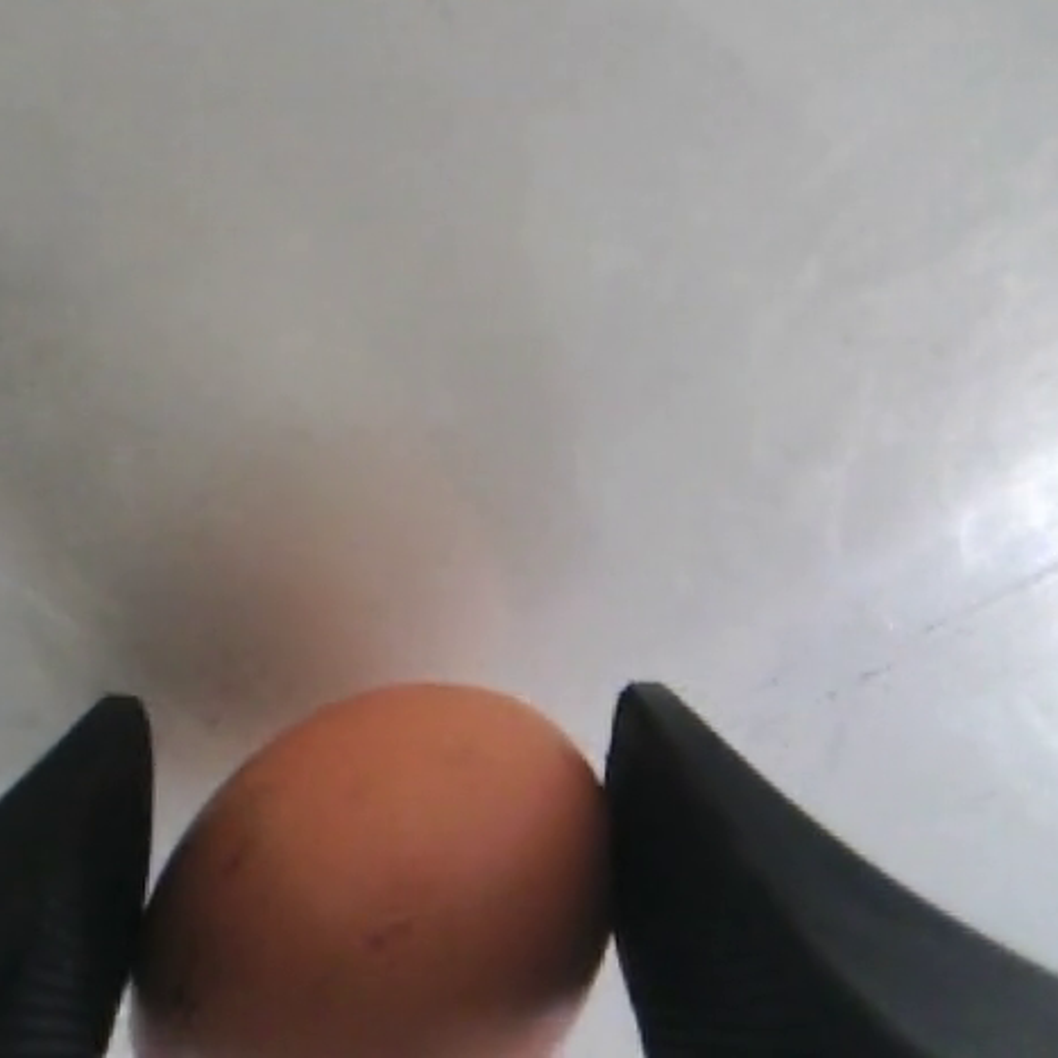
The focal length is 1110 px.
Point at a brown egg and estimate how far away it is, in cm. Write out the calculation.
Position in the image: (388, 889)
Edge pixels: (166, 871), (606, 871)
Apparent size = 606 - 166 = 440 px
Actual size: about 4.0 cm
Distance = focal length * actual size / apparent size = 1110 * 4.0 / 440 = 10.1 cm
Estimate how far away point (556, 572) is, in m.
0.130
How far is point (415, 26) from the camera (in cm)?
9.0
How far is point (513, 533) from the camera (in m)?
0.125
